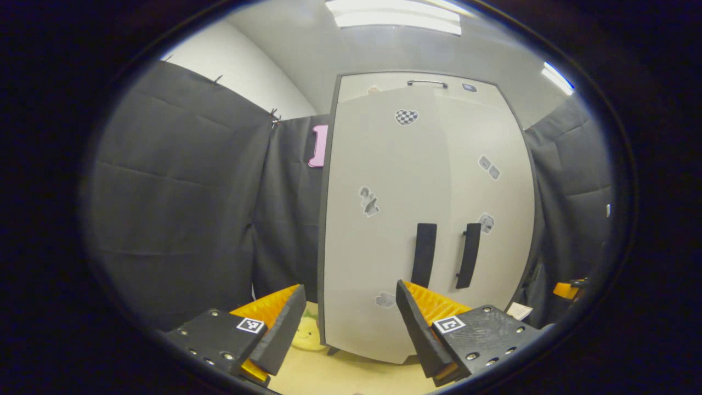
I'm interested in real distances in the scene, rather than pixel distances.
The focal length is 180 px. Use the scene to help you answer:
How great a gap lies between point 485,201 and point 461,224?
0.081 metres

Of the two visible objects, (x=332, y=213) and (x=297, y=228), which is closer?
(x=332, y=213)

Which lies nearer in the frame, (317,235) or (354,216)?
(354,216)

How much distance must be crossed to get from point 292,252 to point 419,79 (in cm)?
108.0

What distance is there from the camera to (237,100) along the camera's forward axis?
80.0cm

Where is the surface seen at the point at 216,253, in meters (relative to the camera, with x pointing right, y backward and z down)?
(-0.722, -0.689, 0.332)

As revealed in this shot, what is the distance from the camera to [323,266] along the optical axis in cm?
35.7

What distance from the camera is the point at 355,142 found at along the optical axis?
37.2 centimetres

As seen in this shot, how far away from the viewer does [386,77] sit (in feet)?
1.223

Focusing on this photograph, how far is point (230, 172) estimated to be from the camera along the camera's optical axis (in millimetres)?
837

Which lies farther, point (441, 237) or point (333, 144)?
point (333, 144)

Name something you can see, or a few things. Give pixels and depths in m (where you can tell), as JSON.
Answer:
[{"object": "yellow toy", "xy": [304, 334]}, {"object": "cabinet", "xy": [428, 219], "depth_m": 0.310}]

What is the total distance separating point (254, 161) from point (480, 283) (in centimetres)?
127.4

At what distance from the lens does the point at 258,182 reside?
1.025 meters

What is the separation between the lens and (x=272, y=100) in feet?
5.302

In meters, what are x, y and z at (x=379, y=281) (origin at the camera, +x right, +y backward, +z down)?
(0.058, -0.317, 0.189)

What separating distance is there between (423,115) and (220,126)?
105.2cm

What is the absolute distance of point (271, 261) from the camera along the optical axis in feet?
3.115
